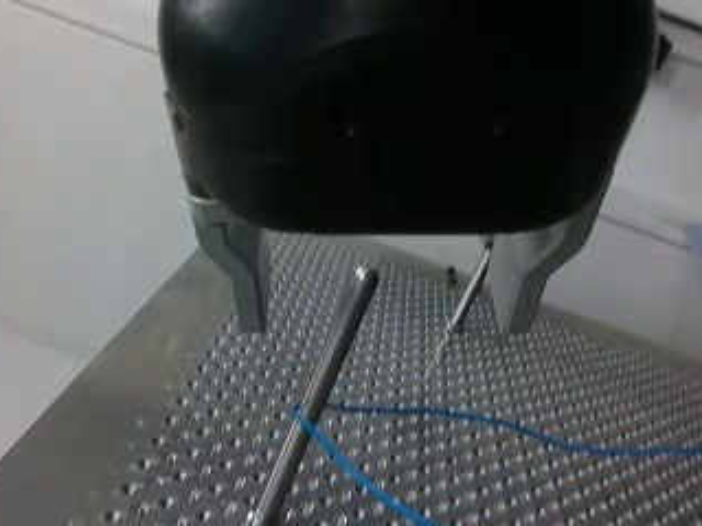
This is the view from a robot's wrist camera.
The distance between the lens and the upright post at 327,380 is 0.301m.
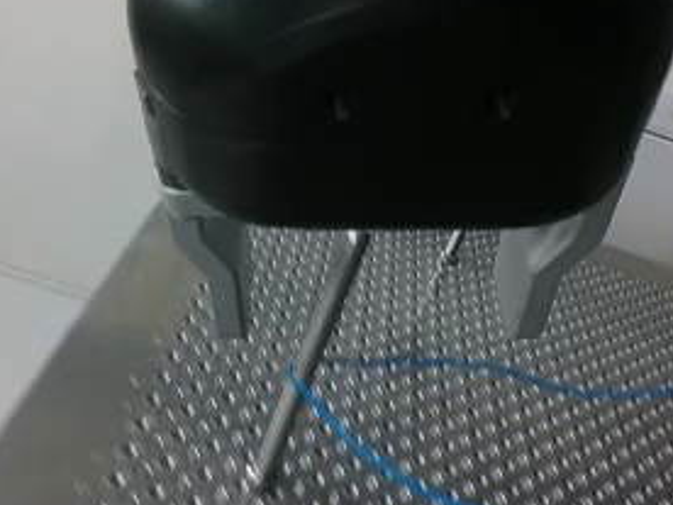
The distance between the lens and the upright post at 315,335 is 0.339m.
